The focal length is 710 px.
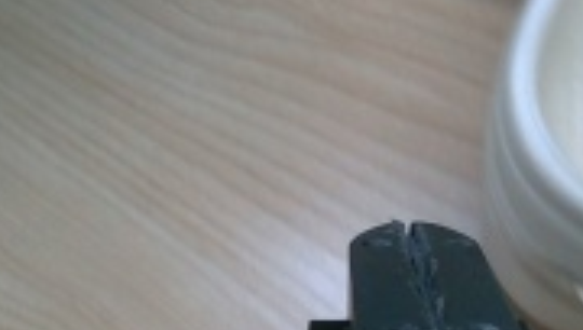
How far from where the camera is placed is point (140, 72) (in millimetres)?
235

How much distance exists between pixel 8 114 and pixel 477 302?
197 millimetres

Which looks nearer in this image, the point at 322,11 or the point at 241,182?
the point at 241,182

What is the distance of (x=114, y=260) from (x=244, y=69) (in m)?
0.071

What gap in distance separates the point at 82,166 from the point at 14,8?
8.7 centimetres

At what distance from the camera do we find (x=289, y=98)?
0.212 metres

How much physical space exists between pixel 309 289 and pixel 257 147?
4.9 cm

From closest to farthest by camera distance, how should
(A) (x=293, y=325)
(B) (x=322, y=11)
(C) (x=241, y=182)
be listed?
(A) (x=293, y=325) < (C) (x=241, y=182) < (B) (x=322, y=11)

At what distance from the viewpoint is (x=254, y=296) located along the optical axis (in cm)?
17.7

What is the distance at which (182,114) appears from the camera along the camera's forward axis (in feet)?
0.718

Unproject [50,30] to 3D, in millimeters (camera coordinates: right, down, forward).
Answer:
(-83, -46, 259)

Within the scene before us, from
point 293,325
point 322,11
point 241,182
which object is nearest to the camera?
point 293,325

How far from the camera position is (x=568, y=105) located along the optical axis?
0.591 feet

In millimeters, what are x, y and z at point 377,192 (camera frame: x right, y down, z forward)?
(23, 7, 185)

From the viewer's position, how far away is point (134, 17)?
251 mm

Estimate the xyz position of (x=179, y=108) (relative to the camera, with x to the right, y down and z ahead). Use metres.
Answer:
(-0.033, -0.017, 0.221)

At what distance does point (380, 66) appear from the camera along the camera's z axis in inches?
8.26

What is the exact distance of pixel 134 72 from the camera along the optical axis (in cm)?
23.6

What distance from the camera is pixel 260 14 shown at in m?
0.236

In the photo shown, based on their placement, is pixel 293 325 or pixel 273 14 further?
pixel 273 14

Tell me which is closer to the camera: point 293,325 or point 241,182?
point 293,325
